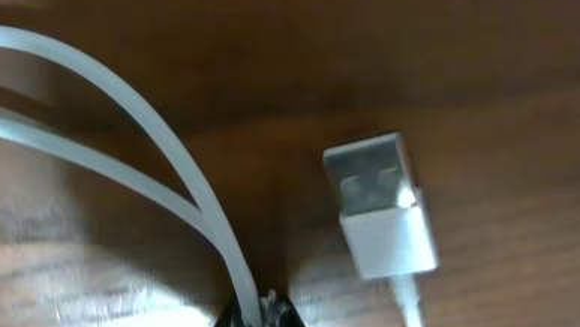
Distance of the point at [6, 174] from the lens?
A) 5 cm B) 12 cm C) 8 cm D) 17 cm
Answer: C
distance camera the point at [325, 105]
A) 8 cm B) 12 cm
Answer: A
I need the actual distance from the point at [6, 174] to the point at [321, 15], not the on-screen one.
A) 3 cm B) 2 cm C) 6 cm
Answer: C
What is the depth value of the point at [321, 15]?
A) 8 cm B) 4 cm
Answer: A
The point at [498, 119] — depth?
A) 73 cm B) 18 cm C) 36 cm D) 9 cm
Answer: D
